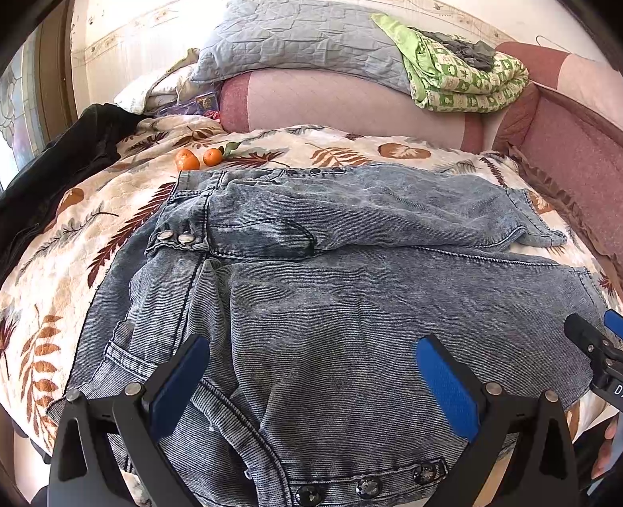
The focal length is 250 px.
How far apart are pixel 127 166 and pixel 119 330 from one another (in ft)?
1.298

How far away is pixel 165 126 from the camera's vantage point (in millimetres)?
508

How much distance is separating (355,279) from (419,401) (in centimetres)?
10.0

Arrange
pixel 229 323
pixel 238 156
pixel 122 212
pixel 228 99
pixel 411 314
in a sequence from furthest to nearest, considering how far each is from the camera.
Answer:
pixel 228 99, pixel 238 156, pixel 122 212, pixel 411 314, pixel 229 323

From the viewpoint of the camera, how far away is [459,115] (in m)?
0.525

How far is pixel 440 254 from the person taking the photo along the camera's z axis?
216 mm

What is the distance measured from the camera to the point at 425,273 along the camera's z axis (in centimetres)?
19.6

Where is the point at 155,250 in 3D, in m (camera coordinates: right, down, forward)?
(-0.131, -0.004, 0.175)

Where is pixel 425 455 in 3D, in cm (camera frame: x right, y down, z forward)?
(6.3, 10.9, 8.8)

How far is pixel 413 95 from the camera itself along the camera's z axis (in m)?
0.478

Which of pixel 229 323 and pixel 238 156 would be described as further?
pixel 238 156

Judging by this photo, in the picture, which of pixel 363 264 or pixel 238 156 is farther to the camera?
pixel 238 156

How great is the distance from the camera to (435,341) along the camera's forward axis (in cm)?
9.2

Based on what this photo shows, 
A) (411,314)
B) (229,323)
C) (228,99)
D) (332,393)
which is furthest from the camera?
(228,99)

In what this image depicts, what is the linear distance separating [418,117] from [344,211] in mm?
542

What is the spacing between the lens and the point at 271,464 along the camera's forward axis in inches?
3.19

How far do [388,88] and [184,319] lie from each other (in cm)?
66.5

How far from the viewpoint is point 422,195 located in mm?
271

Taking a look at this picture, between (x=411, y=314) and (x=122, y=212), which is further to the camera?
(x=122, y=212)

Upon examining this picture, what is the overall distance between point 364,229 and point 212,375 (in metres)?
0.157

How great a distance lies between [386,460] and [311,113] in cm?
65.7

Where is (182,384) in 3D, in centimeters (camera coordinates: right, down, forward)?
(-4.8, 4.8, 7.3)

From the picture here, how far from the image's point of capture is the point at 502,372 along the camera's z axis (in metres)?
0.125
